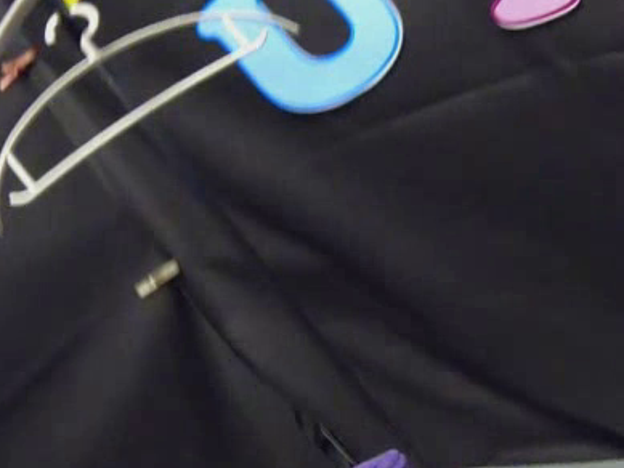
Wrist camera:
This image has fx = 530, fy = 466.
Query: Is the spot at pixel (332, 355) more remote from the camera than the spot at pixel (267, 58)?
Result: yep
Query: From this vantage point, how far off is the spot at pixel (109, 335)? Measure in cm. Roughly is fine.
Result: about 104 centimetres
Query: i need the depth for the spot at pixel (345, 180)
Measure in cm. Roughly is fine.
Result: about 80 centimetres
